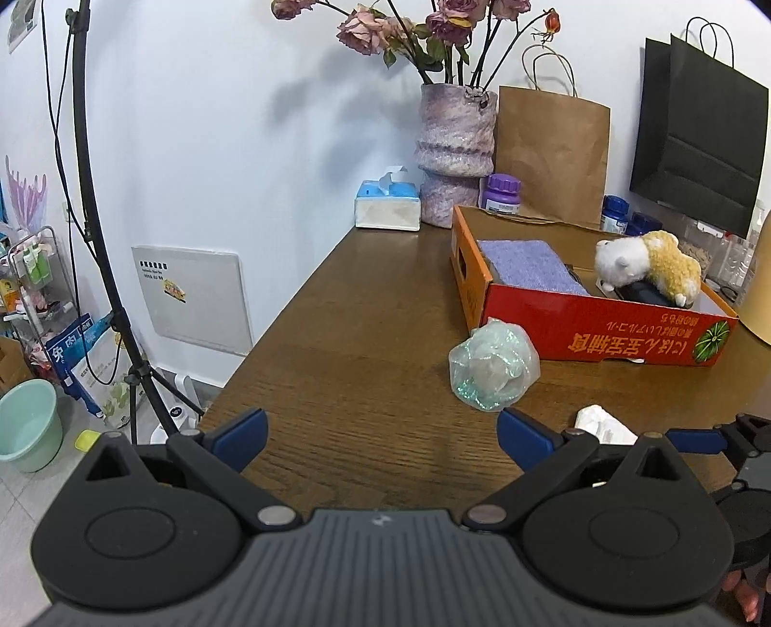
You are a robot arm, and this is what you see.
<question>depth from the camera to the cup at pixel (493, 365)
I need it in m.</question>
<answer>Close to 0.23 metres.</answer>
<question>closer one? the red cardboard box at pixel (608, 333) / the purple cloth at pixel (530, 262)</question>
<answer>The red cardboard box, I think.</answer>
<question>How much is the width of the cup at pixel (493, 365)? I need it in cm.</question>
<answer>Roughly 7 centimetres.</answer>
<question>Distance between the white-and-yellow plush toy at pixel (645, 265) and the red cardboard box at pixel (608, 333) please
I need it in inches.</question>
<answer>About 5 inches.</answer>
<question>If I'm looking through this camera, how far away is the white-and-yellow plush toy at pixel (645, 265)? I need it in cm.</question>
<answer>Close to 33 centimetres.</answer>
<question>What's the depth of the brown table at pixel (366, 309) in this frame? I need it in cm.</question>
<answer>36 centimetres or so.</answer>
